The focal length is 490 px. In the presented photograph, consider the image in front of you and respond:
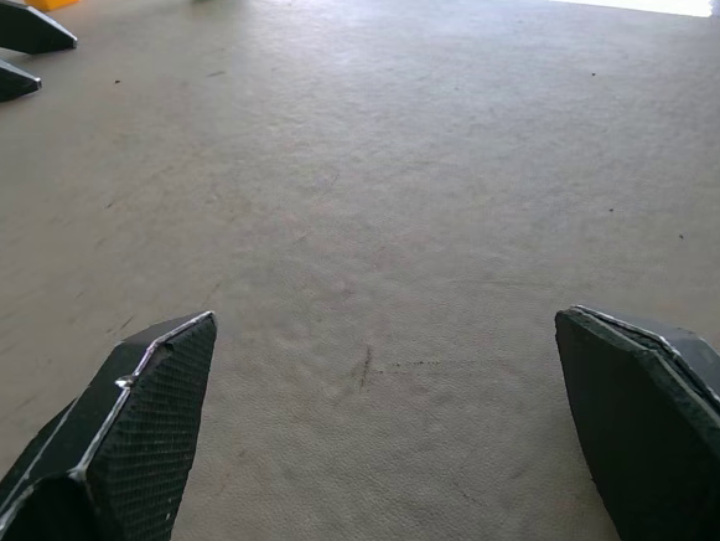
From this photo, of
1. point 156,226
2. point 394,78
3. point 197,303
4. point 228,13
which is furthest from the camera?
point 228,13

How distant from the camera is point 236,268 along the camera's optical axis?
0.464 feet

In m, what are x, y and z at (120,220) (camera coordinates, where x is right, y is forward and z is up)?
(-0.083, 0.166, 0.017)

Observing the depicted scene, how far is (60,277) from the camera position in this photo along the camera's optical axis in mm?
146

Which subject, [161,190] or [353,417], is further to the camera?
[161,190]

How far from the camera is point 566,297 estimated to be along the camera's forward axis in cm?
12.1

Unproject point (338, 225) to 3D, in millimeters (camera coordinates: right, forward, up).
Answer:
(-7, 151, 14)

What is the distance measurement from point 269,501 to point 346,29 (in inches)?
10.40

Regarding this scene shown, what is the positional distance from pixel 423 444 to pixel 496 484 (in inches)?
0.60

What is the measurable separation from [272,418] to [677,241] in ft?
0.373

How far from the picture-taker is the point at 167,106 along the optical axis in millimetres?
231

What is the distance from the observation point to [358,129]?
0.193 metres

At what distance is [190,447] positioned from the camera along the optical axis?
9.2 centimetres

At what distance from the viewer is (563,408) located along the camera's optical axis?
100mm

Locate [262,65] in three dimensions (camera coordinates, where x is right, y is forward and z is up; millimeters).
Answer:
(-52, 255, 108)

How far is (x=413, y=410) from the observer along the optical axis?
0.103m

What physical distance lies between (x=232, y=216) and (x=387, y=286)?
0.062 m

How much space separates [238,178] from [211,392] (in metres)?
0.091

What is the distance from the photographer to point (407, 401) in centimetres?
10.5

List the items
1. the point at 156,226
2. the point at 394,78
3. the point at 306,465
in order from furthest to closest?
the point at 394,78
the point at 156,226
the point at 306,465

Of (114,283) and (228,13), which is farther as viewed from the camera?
(228,13)

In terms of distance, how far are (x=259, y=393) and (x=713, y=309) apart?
10.6cm
